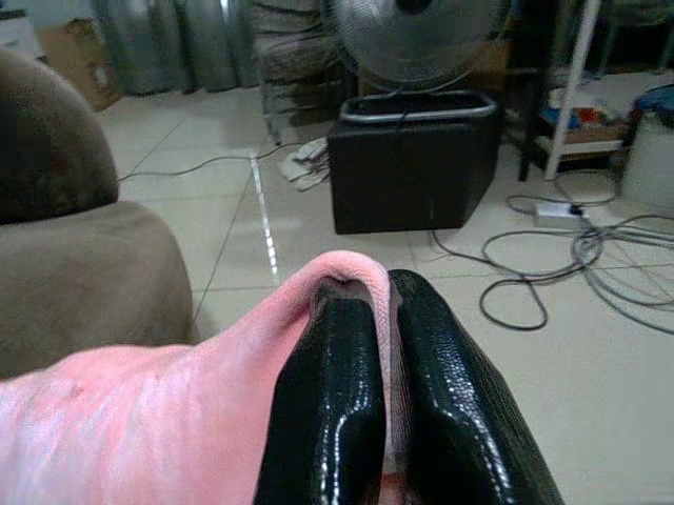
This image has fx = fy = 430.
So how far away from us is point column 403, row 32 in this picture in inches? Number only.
38.2
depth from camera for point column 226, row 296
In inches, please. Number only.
40.6
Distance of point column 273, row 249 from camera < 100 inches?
Yes.
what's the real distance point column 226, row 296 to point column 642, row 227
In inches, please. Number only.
43.0
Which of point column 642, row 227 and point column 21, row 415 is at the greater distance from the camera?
point column 642, row 227
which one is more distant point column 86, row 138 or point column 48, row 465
point column 86, row 138
